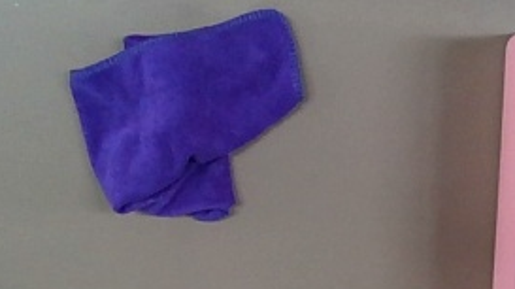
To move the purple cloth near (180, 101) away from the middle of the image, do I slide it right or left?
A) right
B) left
B

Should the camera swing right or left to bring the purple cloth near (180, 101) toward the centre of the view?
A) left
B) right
A

